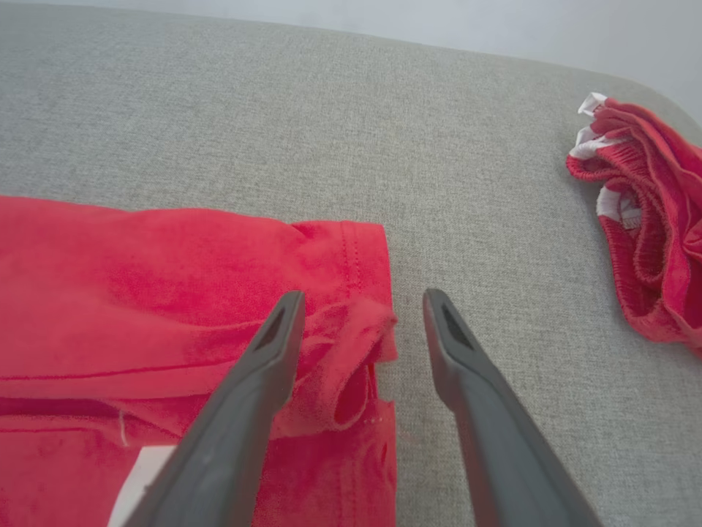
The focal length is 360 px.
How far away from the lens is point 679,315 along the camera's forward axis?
0.407 ft

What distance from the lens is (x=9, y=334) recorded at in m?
0.12

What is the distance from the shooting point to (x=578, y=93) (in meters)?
0.29

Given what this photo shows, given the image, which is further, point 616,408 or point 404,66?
point 404,66

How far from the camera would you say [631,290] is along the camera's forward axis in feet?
0.53

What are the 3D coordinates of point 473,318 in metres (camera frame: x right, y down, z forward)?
(0.054, 0.024, 0.154)

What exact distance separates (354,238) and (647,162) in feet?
0.44

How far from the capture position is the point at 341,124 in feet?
0.73

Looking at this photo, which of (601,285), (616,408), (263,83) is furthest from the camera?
(263,83)

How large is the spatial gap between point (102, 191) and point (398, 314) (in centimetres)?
15.1

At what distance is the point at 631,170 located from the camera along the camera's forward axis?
16.6cm

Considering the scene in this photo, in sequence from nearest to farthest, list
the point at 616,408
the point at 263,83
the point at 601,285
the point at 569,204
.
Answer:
the point at 616,408 < the point at 601,285 < the point at 569,204 < the point at 263,83

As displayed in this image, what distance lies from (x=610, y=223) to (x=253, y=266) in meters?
0.18

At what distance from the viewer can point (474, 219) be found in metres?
0.18

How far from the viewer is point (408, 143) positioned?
0.712 ft

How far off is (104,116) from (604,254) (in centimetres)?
28.2

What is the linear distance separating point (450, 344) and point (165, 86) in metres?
0.24

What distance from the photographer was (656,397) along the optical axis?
0.14 metres

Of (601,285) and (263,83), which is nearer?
(601,285)

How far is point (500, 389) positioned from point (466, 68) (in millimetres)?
293

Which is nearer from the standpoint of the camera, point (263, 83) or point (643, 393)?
point (643, 393)

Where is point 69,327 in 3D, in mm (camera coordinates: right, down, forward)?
(-95, 22, 124)

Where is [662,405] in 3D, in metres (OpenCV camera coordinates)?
(0.133, 0.061, 0.137)
